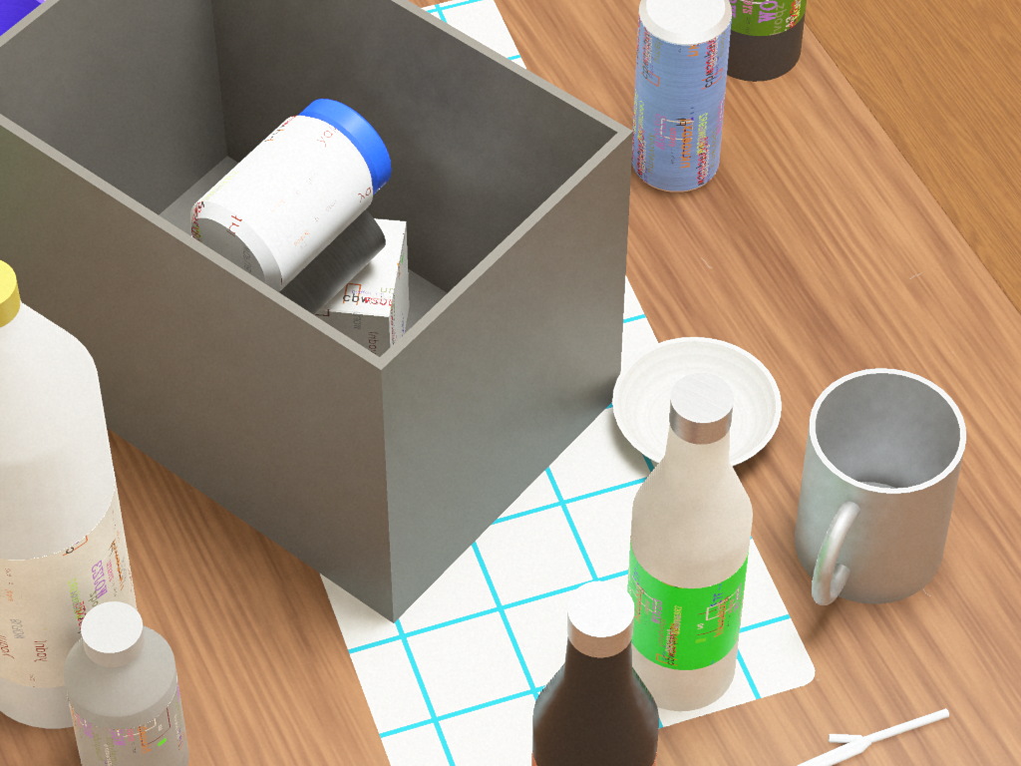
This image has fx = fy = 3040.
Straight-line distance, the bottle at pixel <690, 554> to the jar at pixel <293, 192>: 28 centimeters.
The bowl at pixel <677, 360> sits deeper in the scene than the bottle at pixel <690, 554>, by 24 centimeters.
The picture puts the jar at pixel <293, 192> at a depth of 155 centimeters.
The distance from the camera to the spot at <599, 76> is 189 centimeters.
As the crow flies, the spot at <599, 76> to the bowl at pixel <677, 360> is 24 centimeters.
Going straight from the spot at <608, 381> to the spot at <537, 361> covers 10 centimeters.
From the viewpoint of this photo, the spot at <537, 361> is 161 centimeters away.
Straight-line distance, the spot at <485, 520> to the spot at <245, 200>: 24 centimeters.
